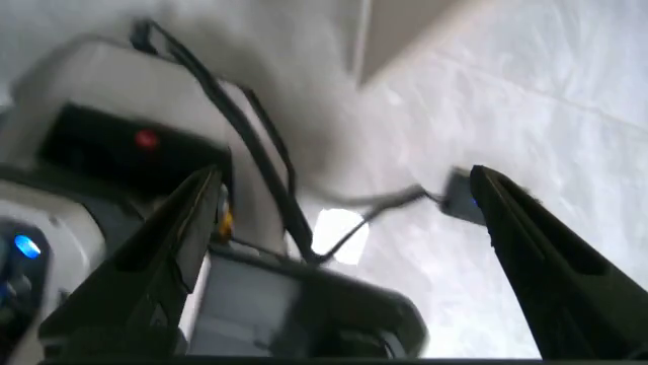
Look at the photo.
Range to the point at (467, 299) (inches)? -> about 33 inches
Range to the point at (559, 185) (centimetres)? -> about 77 centimetres
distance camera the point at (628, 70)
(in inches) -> about 29 inches
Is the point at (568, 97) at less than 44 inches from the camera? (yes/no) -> yes
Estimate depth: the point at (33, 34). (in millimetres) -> about 718 millimetres
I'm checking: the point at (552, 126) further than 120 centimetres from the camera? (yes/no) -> no
